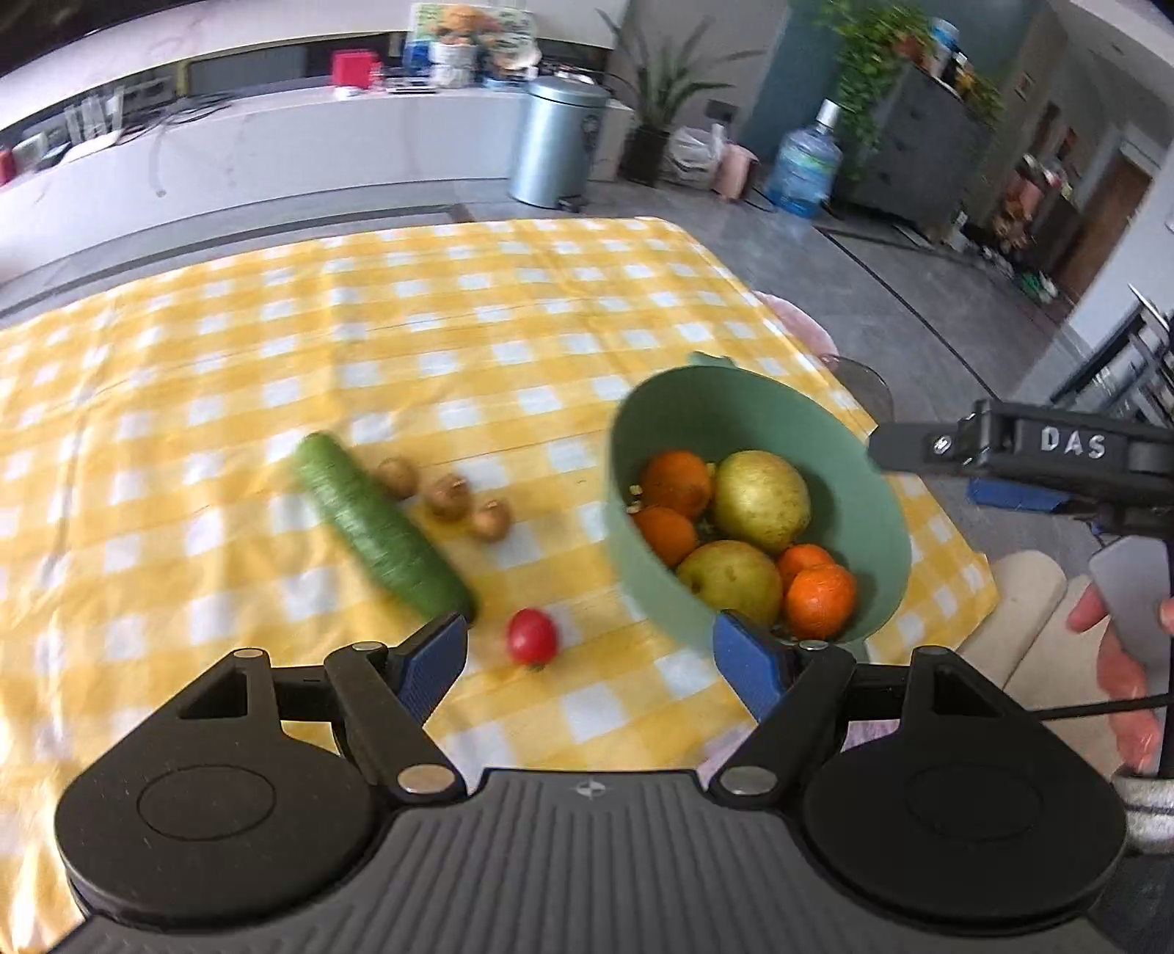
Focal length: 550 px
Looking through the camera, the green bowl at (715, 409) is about 36.3 cm away.
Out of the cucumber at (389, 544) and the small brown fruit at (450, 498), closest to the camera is the cucumber.
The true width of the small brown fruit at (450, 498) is 2.7 cm.
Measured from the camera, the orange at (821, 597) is 27.4 cm away.
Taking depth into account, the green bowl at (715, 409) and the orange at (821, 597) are 14.9 cm apart.
